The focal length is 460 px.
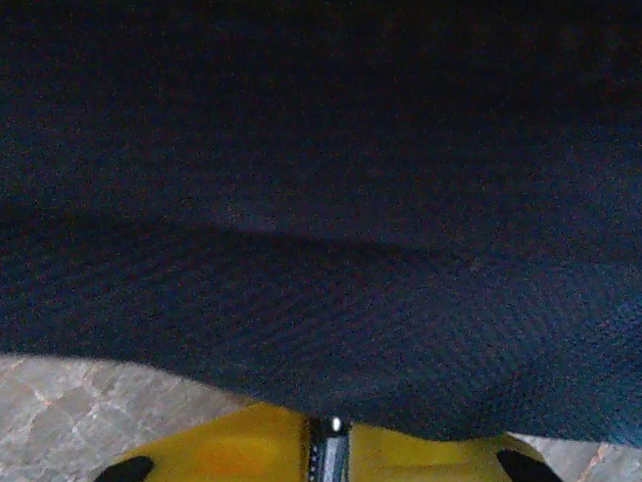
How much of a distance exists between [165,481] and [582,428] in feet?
0.197

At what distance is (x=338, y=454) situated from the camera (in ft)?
0.280

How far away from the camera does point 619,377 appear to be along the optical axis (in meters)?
0.067

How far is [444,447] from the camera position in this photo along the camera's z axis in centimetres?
6.7

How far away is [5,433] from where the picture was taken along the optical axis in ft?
0.285

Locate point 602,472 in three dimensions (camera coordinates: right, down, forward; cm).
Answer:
(6.6, 5.4, 10.8)

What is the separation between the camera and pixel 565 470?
10.6 cm

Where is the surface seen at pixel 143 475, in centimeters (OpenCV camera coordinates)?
(-2.4, 3.1, 6.1)

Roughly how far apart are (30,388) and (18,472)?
16 millimetres

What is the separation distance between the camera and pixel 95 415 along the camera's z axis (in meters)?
0.089

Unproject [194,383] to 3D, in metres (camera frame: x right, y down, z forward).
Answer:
(-0.025, 0.028, 0.092)

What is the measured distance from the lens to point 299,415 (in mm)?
77

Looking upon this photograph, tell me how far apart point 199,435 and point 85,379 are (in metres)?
0.032

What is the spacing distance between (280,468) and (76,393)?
0.049 m

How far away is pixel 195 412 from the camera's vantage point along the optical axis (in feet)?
0.302

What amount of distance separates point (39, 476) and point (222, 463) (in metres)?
0.047

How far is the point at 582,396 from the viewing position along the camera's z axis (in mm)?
68

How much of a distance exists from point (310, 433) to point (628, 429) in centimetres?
5.0
